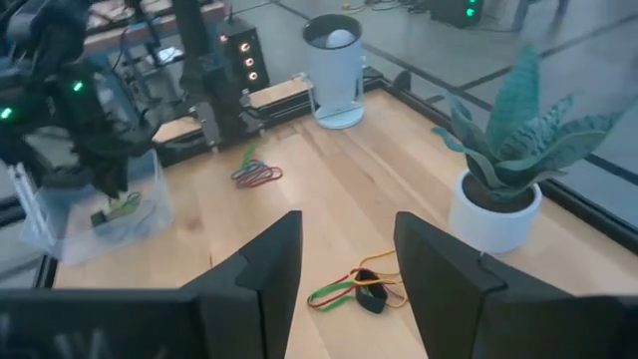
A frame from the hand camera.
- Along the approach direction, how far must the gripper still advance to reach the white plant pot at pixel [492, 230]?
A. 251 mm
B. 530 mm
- A.
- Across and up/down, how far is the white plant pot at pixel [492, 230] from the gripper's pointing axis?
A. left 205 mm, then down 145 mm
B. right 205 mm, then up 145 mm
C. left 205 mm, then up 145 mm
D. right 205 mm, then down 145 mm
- D.
